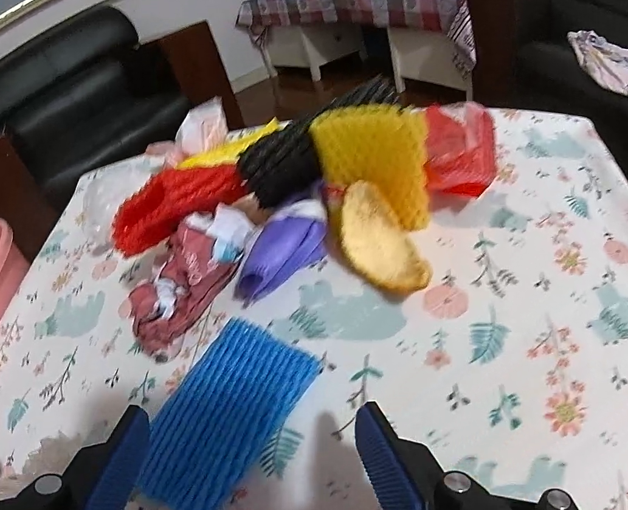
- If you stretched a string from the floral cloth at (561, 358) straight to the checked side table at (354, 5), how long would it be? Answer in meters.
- 1.649 meters
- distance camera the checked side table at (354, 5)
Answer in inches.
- 53.1 inches
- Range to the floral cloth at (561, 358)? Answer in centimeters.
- 14.2 centimeters
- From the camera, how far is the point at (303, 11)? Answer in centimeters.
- 154.9 centimeters
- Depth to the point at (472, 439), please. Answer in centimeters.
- 12.6 centimeters
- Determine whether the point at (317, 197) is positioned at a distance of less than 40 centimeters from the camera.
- yes
